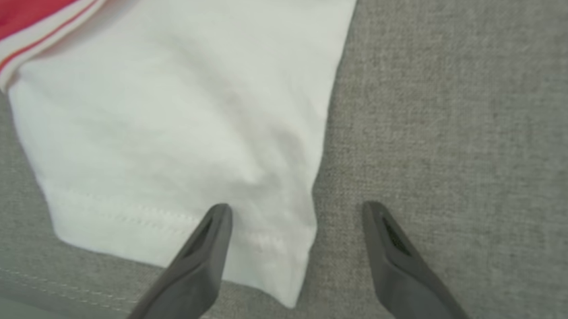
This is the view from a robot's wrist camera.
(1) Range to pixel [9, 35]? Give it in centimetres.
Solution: 14 centimetres
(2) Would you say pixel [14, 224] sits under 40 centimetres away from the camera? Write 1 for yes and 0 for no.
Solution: 1
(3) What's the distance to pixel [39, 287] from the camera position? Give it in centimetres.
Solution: 14 centimetres
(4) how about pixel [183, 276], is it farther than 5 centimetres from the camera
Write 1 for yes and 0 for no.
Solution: 1
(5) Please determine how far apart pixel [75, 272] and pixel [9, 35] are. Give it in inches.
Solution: 4 inches
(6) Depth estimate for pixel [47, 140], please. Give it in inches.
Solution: 5 inches
